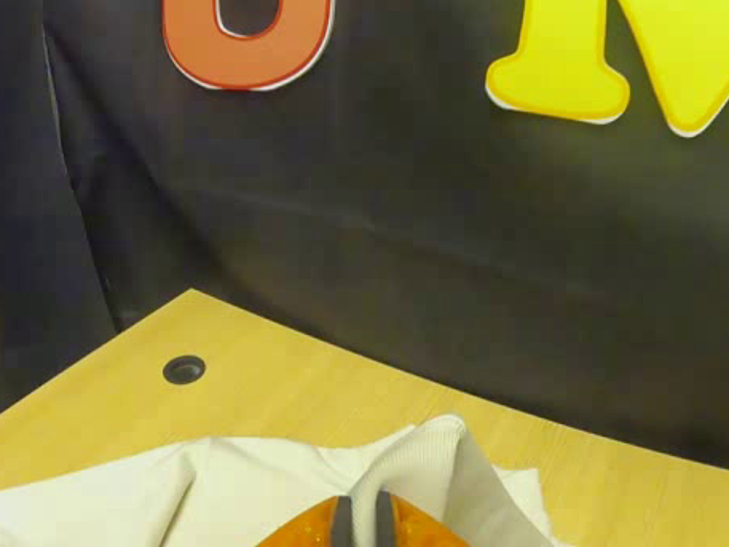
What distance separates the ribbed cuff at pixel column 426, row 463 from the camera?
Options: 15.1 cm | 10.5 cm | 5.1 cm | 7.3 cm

15.1 cm

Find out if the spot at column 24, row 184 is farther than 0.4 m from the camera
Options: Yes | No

Yes

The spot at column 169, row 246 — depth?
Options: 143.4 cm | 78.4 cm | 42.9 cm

78.4 cm

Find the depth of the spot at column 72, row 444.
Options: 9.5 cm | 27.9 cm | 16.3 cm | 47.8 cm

47.8 cm

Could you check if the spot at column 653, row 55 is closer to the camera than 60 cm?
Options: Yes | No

Yes

